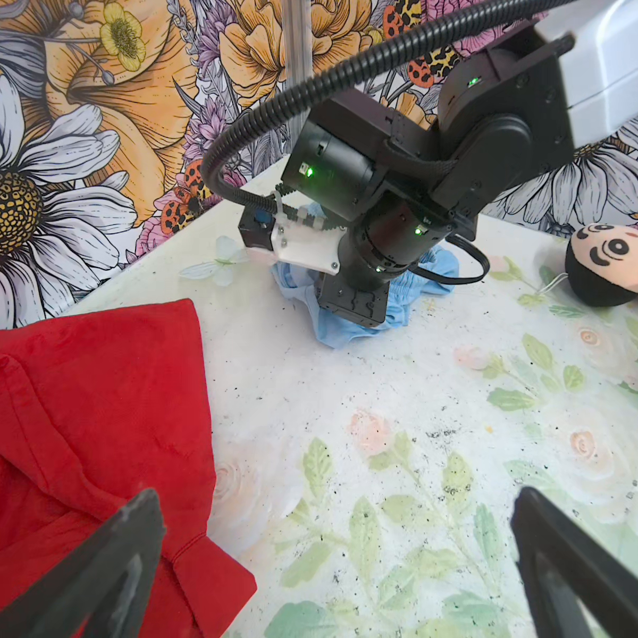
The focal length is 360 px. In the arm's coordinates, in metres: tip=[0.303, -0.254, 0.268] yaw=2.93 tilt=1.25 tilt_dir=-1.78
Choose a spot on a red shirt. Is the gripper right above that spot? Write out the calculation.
Red shirt: at (34, 413)
Where the gripper would land: (339, 629)
Error right in the picture: about -0.286 m
Error up in the picture: about 0.146 m
Picture right, in the arm's axes = (cos(yaw), sin(yaw)) = (cos(2.93), sin(2.93)) = (-0.978, 0.210)
Picture up, in the arm's axes = (-sin(yaw), cos(yaw)) = (-0.210, -0.978)
Move = error right * picture right + error up * picture up = -0.286 * (-0.978, 0.210) + 0.146 * (-0.210, -0.978) = (0.249, -0.203) m
Goal = tip + move = (0.303, -0.254) + (0.249, -0.203) = (0.552, -0.457) m
Length of the move = sqrt(0.249^2 + (-0.203)^2) = 0.321 m
Lined up (within 0.02 m)? 0.321 >= 0.02, so no
